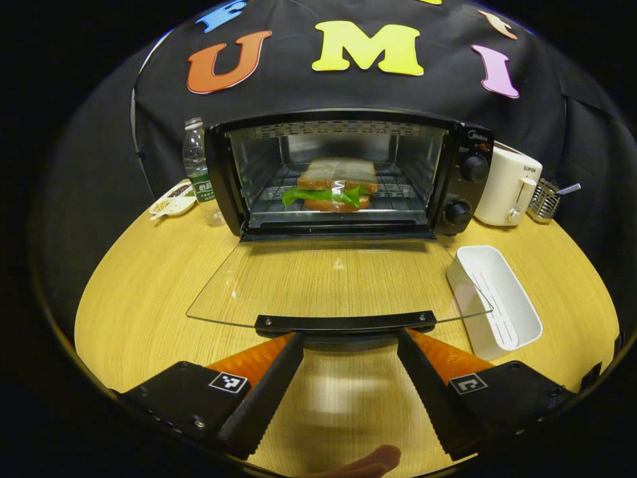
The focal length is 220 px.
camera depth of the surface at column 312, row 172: 27.3 centimetres
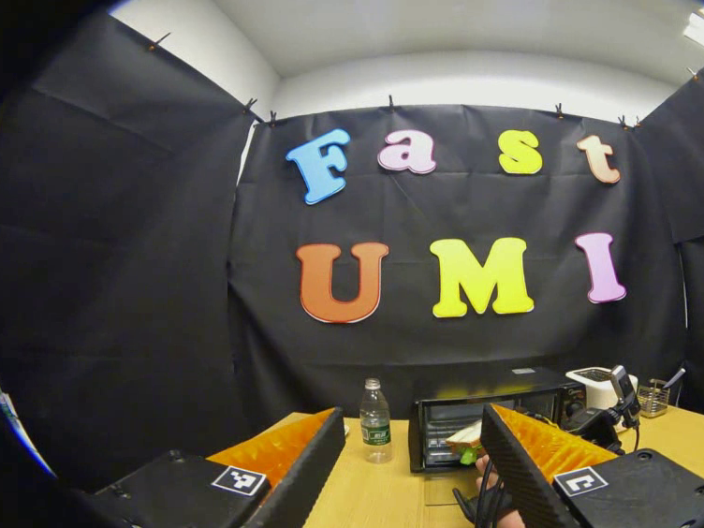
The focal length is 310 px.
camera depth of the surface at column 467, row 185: 98.4 centimetres
